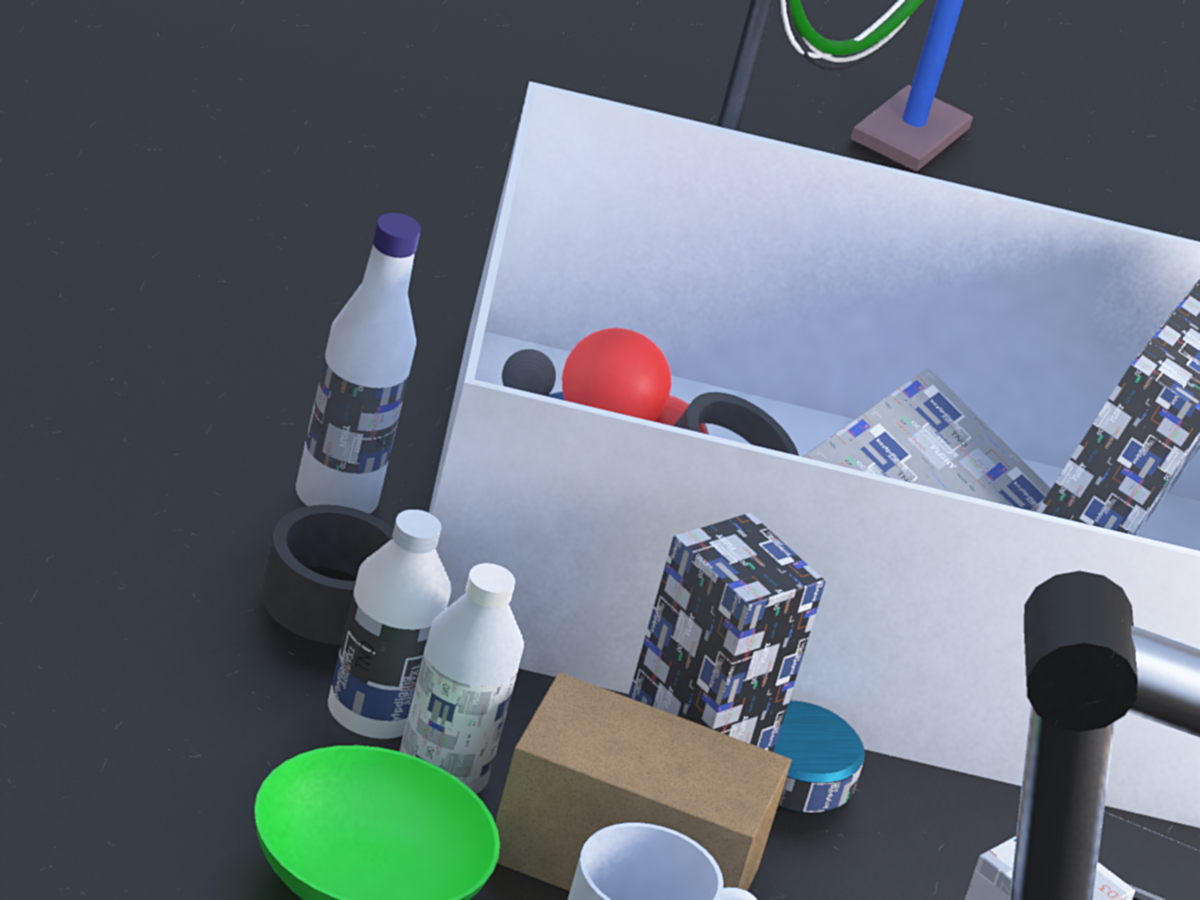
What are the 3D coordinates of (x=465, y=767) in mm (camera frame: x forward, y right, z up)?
(3203, -88, -209)

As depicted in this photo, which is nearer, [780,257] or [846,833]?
[846,833]

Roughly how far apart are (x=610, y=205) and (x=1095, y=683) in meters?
0.93

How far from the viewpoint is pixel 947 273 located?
359.8 cm

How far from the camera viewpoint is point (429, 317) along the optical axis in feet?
12.04

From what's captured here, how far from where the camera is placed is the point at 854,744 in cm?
330.0

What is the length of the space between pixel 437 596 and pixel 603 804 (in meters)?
0.19

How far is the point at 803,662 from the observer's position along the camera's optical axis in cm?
332.0

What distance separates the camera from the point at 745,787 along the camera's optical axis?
10.291 feet

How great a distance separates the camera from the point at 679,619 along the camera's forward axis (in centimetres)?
319.2

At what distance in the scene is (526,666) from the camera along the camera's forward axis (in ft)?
10.97

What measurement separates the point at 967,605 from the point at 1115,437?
175mm

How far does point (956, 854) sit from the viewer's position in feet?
10.78

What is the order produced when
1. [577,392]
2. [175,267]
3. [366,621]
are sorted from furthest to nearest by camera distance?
[175,267] > [577,392] > [366,621]

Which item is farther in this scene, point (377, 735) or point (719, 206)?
point (719, 206)

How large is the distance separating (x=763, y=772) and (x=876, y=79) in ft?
3.59

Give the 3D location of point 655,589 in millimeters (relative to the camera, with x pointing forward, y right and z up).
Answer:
(3298, 38, -94)
